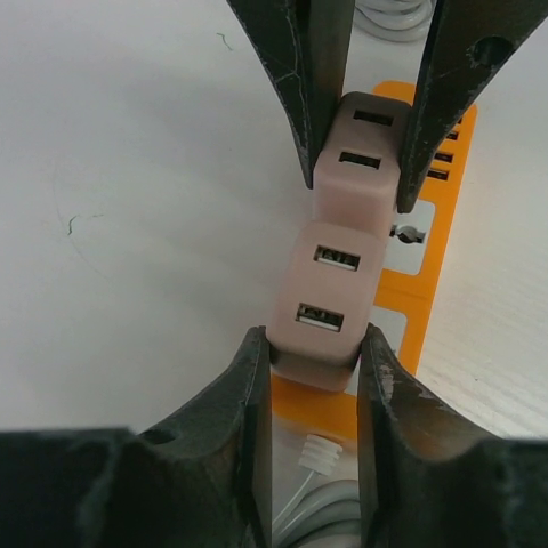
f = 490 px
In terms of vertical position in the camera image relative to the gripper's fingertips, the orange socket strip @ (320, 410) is further down.
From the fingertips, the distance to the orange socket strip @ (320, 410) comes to 29 millimeters.
